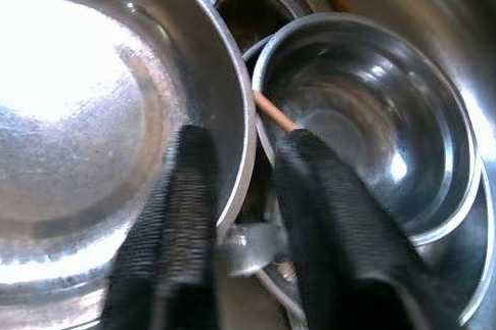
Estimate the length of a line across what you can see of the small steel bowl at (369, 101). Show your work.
Physical size ≈ 14.8 cm
Opposite edges: (290, 24), (472, 200)
Apparent size = √((472 − 290)² + (200 − 24)²) = 253 px
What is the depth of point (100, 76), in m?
0.208
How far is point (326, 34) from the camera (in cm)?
25.9
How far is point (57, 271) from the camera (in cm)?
17.1
